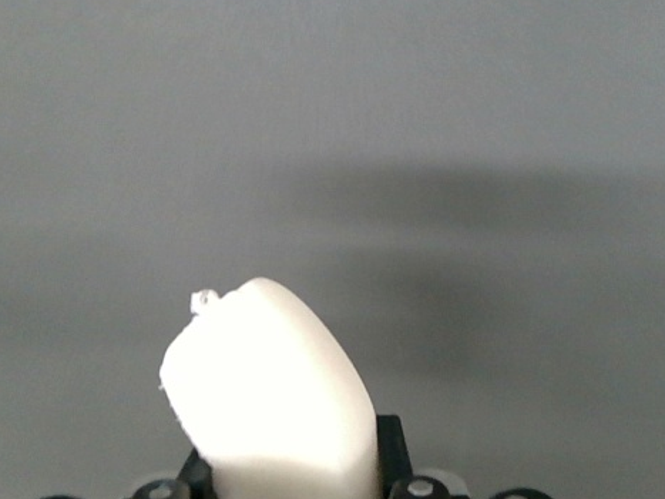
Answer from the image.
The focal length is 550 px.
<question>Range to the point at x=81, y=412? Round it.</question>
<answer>Approx. 34 cm.</answer>
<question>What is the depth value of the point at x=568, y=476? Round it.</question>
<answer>Approx. 34 cm.</answer>
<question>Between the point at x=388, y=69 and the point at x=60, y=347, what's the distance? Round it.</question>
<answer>Approx. 24 cm.</answer>
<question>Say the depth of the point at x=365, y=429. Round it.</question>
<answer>Approx. 14 cm.</answer>
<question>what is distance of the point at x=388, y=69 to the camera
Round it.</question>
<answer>Approx. 26 cm.</answer>
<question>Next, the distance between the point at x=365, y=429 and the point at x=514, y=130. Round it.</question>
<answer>Approx. 18 cm.</answer>
